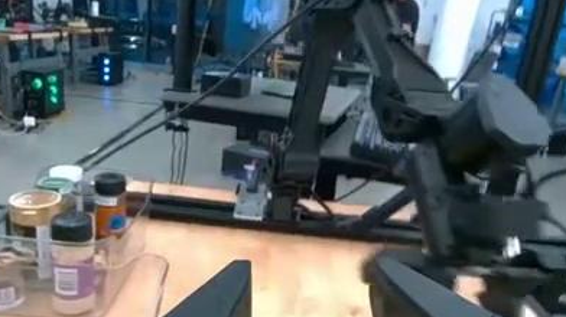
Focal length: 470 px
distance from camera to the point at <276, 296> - 61 centimeters
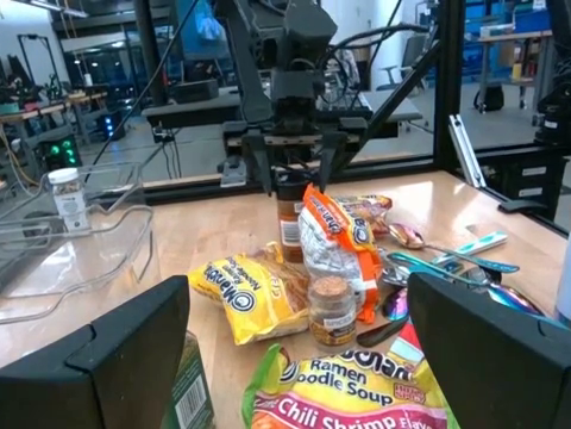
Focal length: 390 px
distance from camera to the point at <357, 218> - 40 centimeters
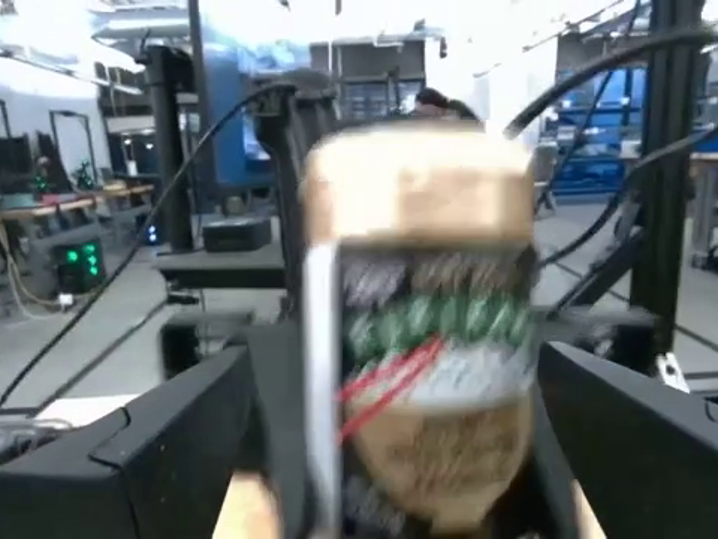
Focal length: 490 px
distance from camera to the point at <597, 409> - 9 centimeters
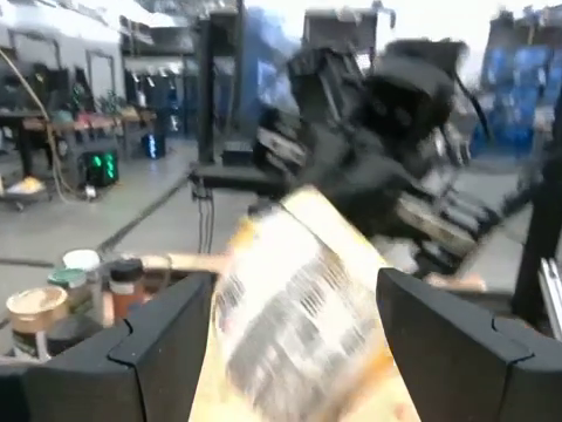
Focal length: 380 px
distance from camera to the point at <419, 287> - 9 centimeters
